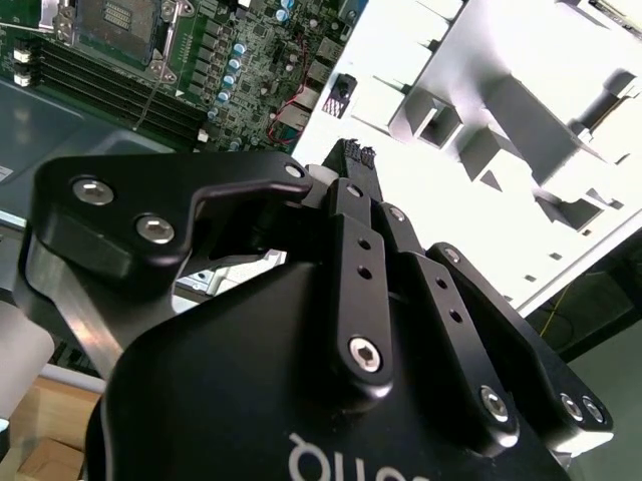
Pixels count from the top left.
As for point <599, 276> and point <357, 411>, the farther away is point <599, 276>.
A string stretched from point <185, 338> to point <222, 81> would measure 30 centimeters.
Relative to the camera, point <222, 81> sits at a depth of 32 centimeters.
